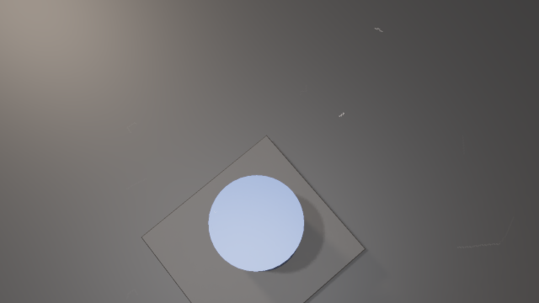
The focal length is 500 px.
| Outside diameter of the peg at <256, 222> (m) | 0.041 |
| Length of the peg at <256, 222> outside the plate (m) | 0.055 |
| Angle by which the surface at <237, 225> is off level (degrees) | 0 |
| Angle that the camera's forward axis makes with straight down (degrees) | 14 |
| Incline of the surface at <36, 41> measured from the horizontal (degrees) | 0 |
